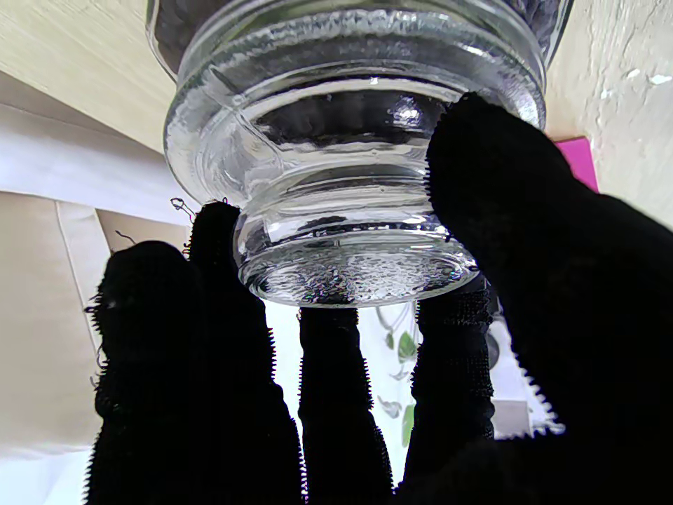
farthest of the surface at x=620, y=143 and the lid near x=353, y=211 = surface at x=620, y=143
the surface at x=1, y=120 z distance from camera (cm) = 31.5
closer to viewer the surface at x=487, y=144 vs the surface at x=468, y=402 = surface at x=487, y=144
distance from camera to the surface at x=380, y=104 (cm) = 9.1
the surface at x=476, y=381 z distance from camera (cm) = 12.8
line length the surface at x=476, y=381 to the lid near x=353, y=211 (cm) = 7.7
